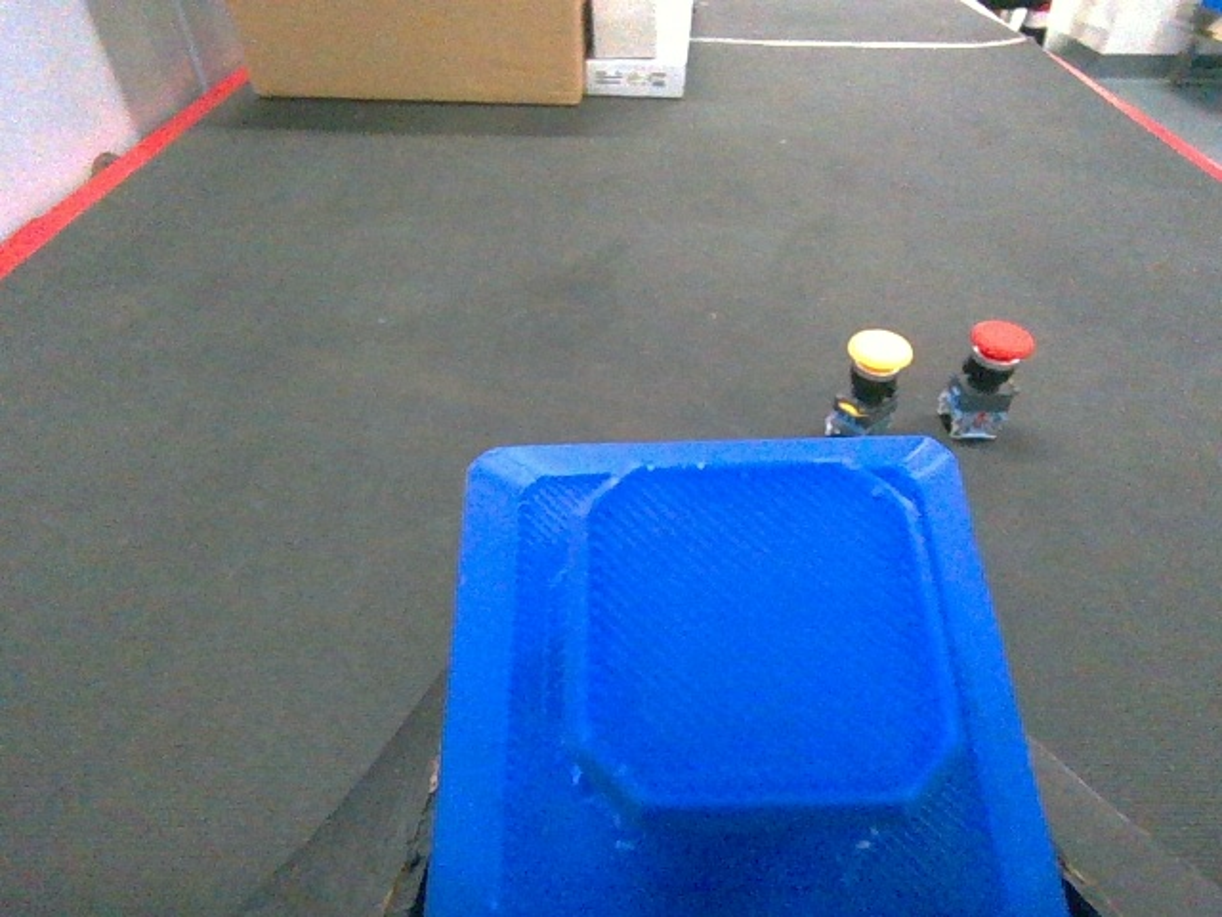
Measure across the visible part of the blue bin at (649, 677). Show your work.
Physical span ≈ 4.7 cm
Endpoints: (451, 677), (1007, 677)
Span in pixels = 1007 − 451 = 556 px
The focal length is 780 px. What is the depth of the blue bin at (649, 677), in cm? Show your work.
Distance = focal length × physical span ÷ span in pixels = 780 × 4.7 ÷ 556 = 6.6 cm
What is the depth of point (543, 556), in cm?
6.6
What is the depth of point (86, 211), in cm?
80.6
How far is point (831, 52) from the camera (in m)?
1.272
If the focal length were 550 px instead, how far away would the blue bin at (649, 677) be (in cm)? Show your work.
Distance = focal length × physical span ÷ span in pixels = 550 × 4.7 ÷ 556 = 4.6 cm
